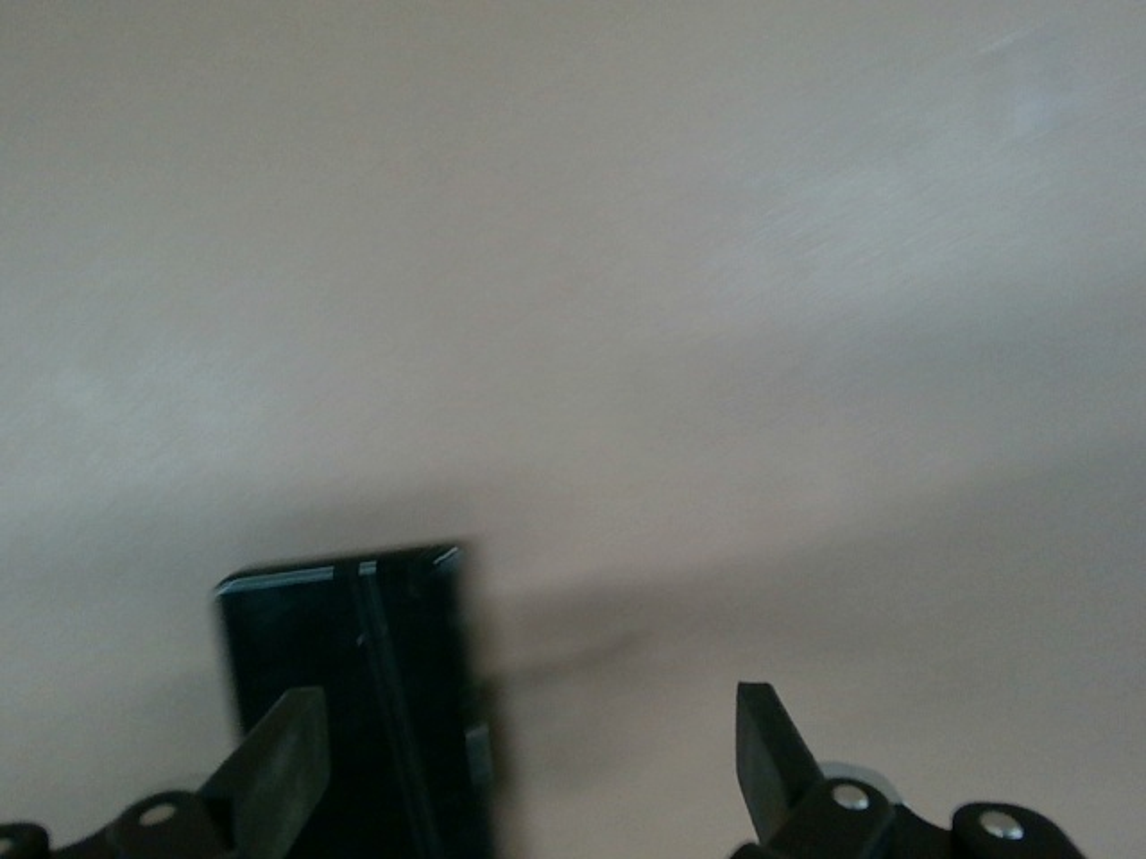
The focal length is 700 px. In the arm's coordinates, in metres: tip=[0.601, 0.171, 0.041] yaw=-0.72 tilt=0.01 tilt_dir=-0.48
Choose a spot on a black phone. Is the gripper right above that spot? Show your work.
Black phone: at (367, 627)
Going straight down, the gripper lands at: (543, 628)
Gap right in the picture ≈ -0.050 m
Gap up in the picture ≈ 0.005 m
Picture right, in the arm's axes = (cos(yaw), sin(yaw)) = (cos(-0.72), sin(-0.72)) = (0.752, -0.659)
Picture up, in the arm's axes = (-sin(yaw), cos(yaw)) = (0.659, 0.752)
Move = gap right · picture right + gap up · picture up = -0.050 · (0.752, -0.659) + 0.005 · (0.659, 0.752) = (-0.034, 0.037) m
New position = tip + move = (0.601, 0.171) + (-0.034, 0.037) = (0.567, 0.208) m
Length of the move = √((-0.034)² + 0.037²) = 0.050 m
Lined up (within 0.02 m)? 0.050 ≥ 0.02, so no
